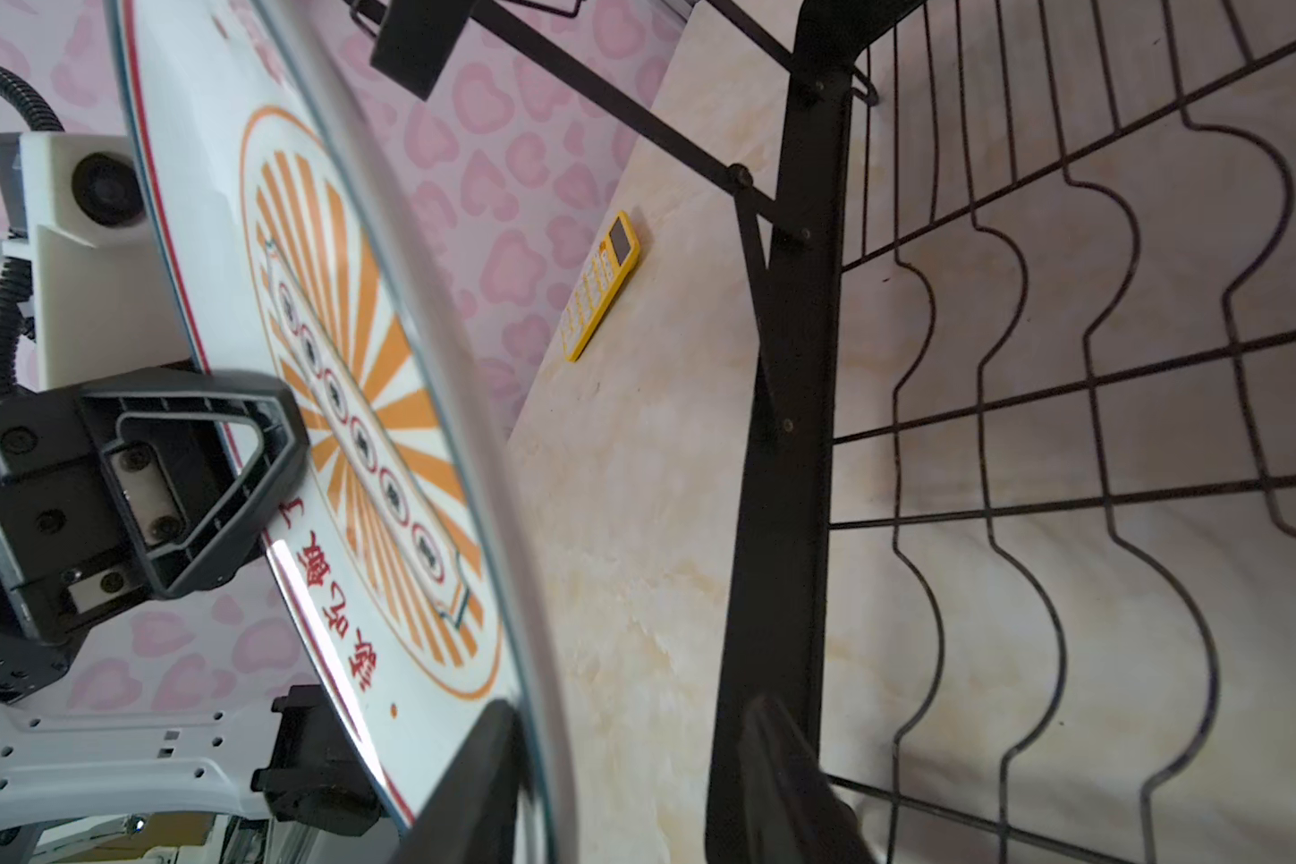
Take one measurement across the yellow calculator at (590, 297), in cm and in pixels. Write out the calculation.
Physical size: about 14.3 cm
Edges: (562, 343), (634, 227)
Size in pixels = sqrt((634 - 562)^2 + (343 - 227)^2) = 137 px
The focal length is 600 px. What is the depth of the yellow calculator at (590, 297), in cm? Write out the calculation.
Depth = focal length * physical size / size in pixels = 600 * 14.3 / 137 = 62.6 cm
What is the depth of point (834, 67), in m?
0.353
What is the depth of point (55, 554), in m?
0.177
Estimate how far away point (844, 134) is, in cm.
33.6
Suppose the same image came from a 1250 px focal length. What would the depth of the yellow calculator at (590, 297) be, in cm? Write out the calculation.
Depth = focal length * physical size / size in pixels = 1250 * 14.3 / 137 = 130.5 cm
